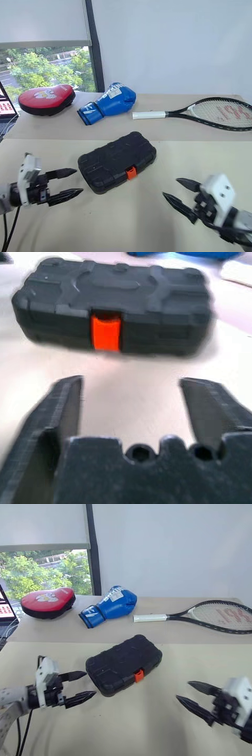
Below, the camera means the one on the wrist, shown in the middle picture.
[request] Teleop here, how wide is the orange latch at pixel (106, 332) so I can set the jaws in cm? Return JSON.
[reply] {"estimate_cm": 2.9}
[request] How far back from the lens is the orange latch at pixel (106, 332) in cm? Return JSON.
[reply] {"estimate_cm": 20.3}
